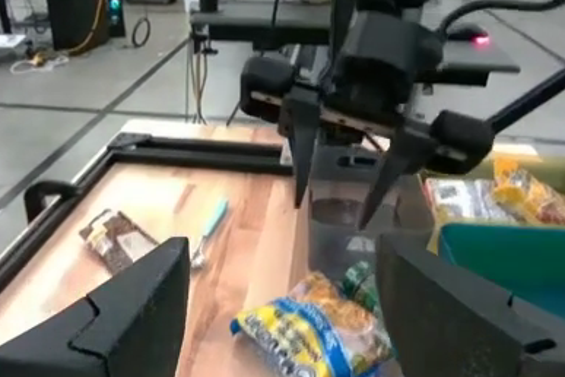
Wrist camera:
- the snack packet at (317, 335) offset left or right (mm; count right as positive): 56
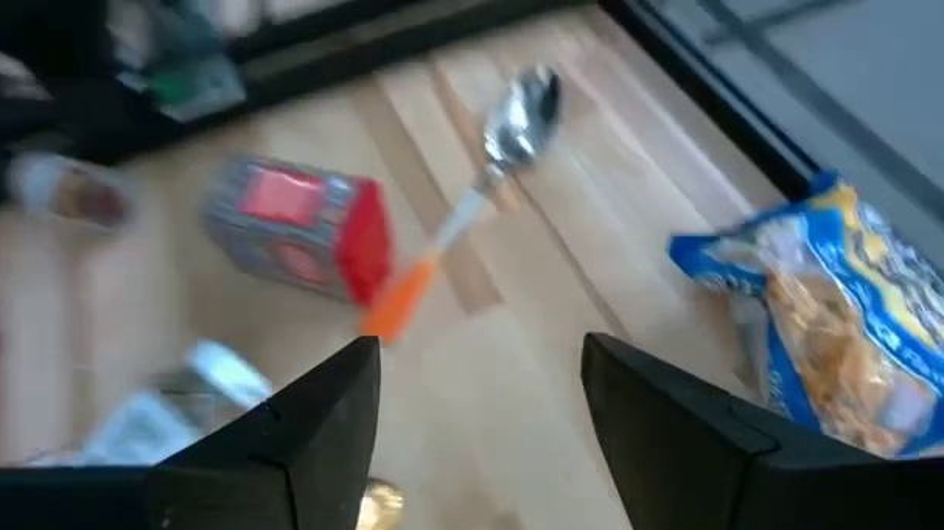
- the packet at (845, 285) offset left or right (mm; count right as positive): 166
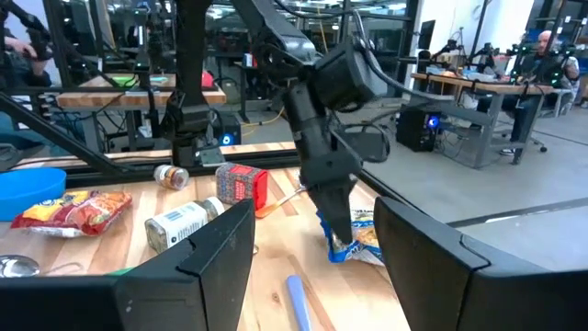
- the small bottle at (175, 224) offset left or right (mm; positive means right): -172
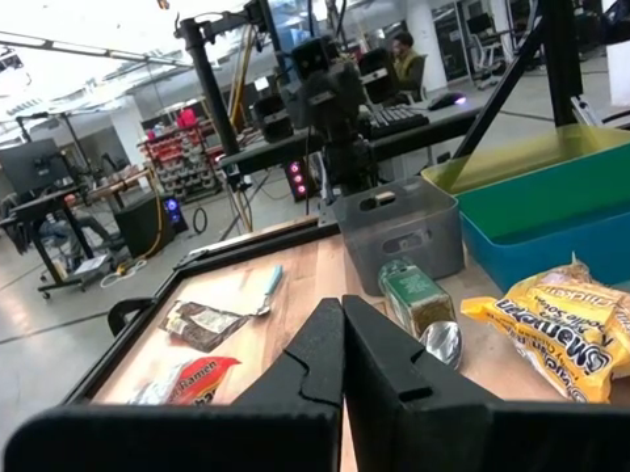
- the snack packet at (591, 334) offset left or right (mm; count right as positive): 175
